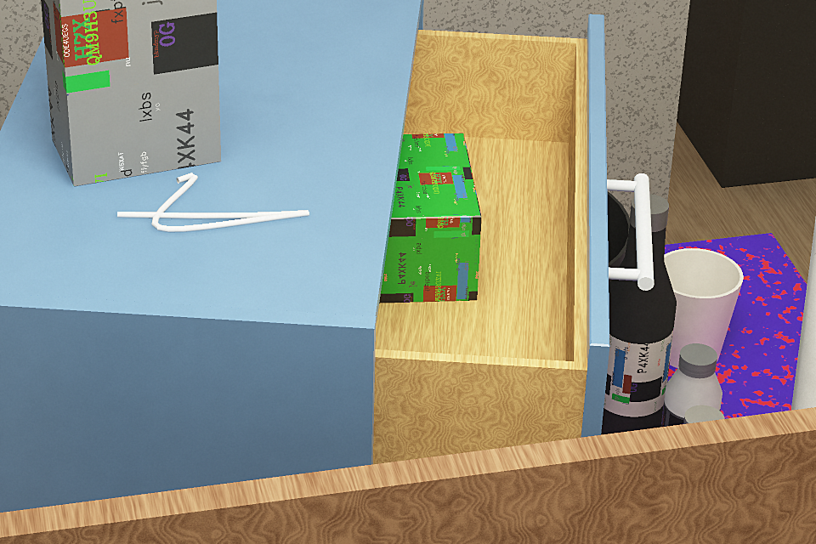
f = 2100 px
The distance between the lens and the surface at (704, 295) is 1.89 m.
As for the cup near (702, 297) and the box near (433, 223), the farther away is the cup.
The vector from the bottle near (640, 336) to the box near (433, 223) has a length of 0.33 m.
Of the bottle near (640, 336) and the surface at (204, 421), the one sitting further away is the bottle near (640, 336).
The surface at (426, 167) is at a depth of 1.49 m.
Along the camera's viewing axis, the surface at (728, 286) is 1.87 m out.
